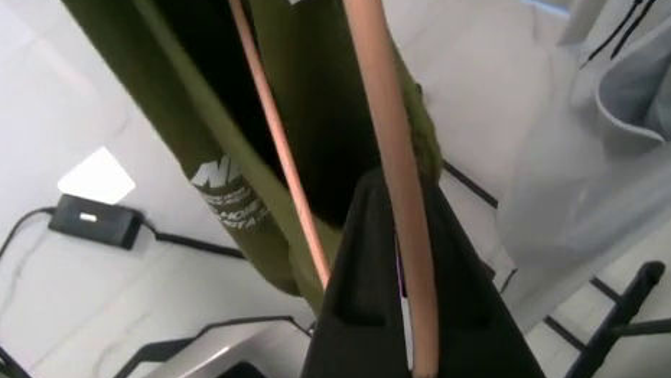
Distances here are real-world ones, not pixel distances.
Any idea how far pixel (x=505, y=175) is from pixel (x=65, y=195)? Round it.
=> Pixel (x=505, y=175) and pixel (x=65, y=195) are 111 cm apart.
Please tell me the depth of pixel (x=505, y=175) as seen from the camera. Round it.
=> Pixel (x=505, y=175) sits 117 cm from the camera.
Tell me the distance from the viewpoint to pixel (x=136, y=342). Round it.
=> Pixel (x=136, y=342) lies at roughly 107 cm from the camera.
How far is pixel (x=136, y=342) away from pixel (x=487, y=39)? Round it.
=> Straight-line distance, pixel (x=136, y=342) to pixel (x=487, y=39): 120 cm.
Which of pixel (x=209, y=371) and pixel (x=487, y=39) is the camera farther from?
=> Ranking pixel (x=209, y=371) and pixel (x=487, y=39) by depth, the farther comes out as pixel (x=487, y=39).
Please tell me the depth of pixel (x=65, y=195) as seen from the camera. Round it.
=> The picture puts pixel (x=65, y=195) at a depth of 119 cm.
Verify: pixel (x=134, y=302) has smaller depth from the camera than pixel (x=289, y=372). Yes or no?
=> No.
